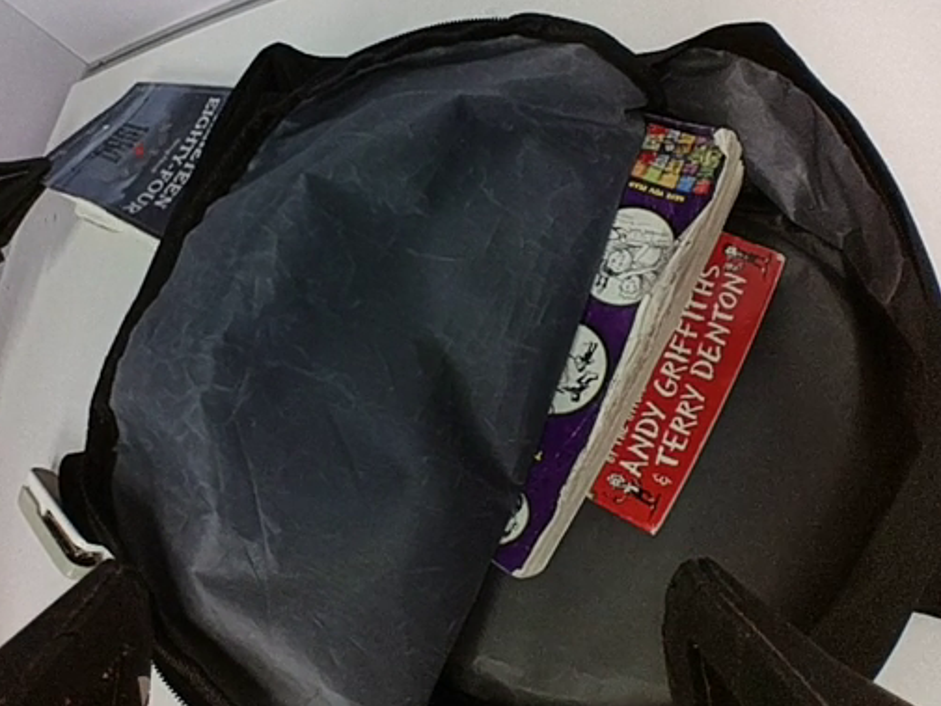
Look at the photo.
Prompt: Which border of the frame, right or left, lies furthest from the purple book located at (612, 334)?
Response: left

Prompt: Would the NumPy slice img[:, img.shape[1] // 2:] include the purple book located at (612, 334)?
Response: yes

